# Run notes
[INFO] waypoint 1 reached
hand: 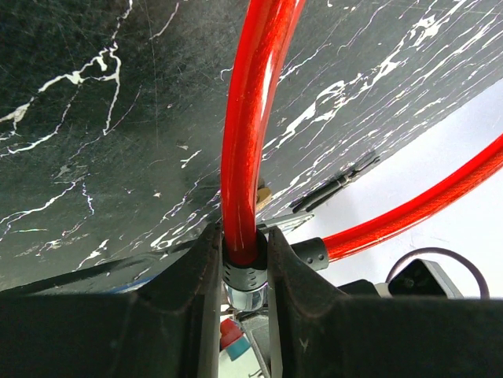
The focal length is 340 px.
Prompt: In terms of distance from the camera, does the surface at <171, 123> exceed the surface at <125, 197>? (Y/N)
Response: N

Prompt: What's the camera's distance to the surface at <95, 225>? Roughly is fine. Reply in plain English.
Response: I'd say 19 cm.

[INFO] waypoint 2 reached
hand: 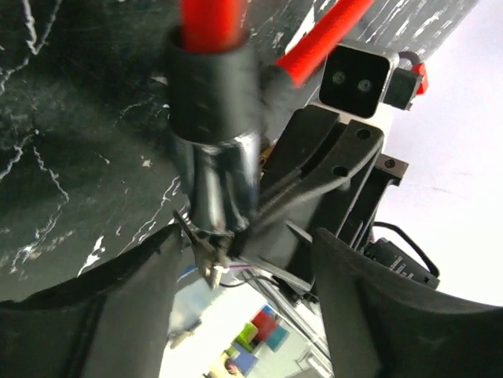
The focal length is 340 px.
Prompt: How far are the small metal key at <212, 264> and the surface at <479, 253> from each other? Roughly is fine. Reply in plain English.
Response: Roughly 70 cm.

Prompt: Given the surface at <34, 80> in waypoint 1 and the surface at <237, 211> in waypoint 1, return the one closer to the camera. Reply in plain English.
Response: The surface at <34, 80> in waypoint 1.

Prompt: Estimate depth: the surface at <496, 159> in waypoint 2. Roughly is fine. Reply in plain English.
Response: I'd estimate 61 cm.

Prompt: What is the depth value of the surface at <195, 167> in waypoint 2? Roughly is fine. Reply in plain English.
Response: The surface at <195, 167> in waypoint 2 sits about 9 cm away.

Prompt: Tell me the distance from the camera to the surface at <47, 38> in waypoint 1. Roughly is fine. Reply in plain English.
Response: It's roughly 8 cm from the lens.

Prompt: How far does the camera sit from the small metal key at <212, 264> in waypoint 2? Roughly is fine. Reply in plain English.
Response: Close to 13 cm.

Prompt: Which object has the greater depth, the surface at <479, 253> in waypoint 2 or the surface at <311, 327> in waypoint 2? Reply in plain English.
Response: I'd go with the surface at <311, 327> in waypoint 2.

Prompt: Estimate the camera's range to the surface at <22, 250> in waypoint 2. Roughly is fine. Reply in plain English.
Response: 14 cm, roughly.

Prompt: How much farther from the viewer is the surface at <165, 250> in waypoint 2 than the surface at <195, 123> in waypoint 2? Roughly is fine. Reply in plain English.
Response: The gap is 4 cm.

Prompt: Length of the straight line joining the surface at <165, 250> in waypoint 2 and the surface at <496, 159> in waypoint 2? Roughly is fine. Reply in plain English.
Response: They're about 69 cm apart.

